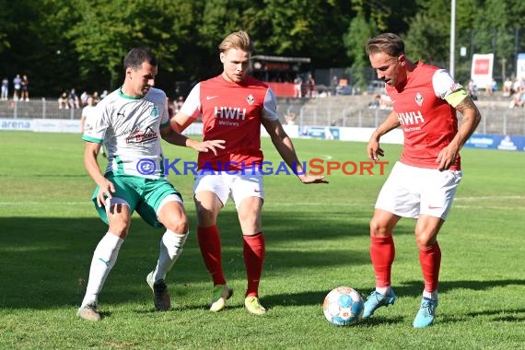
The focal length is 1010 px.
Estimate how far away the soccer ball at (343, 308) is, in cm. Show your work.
Endpoints: (322, 306), (363, 306)
Real size: about 31.0 cm
Size in the image = 363 - 322 = 41 px
Depth = focal length * real size / size in the image = 1010 * 31.0 / 41 = 763.7 cm
